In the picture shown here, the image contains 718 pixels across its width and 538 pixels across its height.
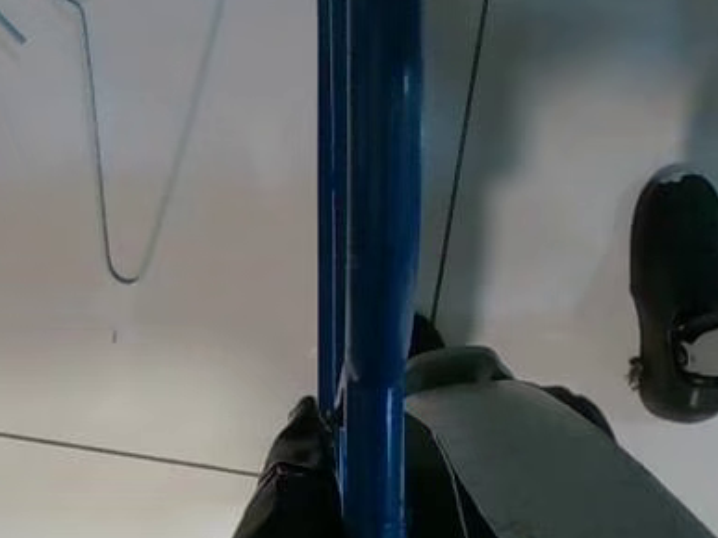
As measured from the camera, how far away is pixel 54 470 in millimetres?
588

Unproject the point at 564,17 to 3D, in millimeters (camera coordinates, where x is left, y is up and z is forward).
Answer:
(-153, 188, 589)

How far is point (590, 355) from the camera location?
609 millimetres

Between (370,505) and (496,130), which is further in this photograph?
(496,130)

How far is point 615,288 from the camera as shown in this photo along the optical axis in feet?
1.99

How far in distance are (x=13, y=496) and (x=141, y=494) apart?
108 mm

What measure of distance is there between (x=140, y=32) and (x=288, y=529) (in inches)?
22.18

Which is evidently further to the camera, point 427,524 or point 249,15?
point 249,15

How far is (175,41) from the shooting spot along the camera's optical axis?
0.57 m

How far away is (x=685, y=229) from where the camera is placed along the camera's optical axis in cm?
57.8

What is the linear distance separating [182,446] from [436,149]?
1.014ft

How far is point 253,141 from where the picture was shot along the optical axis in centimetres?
58.2

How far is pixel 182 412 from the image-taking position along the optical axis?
1.937ft

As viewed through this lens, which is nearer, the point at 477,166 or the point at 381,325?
the point at 381,325

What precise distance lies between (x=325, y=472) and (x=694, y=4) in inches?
24.29

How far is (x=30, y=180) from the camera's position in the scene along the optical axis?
57.2 cm

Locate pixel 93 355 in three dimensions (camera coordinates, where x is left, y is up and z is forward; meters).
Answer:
(0.213, -0.069, 0.584)
